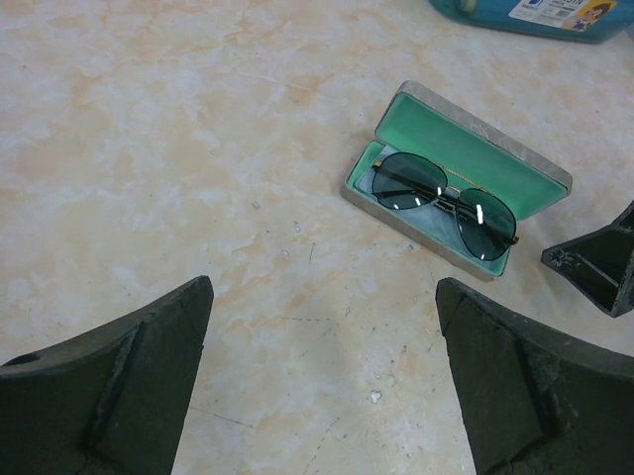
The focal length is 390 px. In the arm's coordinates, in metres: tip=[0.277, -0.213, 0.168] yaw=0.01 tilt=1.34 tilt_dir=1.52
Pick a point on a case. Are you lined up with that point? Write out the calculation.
Case: at (421, 124)
Going straight down, the gripper lands at: (278, 354)
Gap right in the image ≈ 0.100 m
Gap up in the image ≈ 0.178 m
Image right, in the arm's axes = (cos(yaw), sin(yaw)) = (cos(0.01), sin(0.01)) = (1.000, 0.010)
Image up, in the arm's axes = (-sin(yaw), cos(yaw)) = (-0.010, 1.000)
Move = gap right × image right + gap up × image up = 0.100 × (1.000, 0.010) + 0.178 × (-0.010, 1.000) = (0.098, 0.179) m
New position = tip + move = (0.277, -0.213) + (0.098, 0.179) = (0.375, -0.034) m
Distance to move = √(0.098² + 0.179²) = 0.204 m
Lined up (within 0.02 m)? 0.204 ≥ 0.02, so no
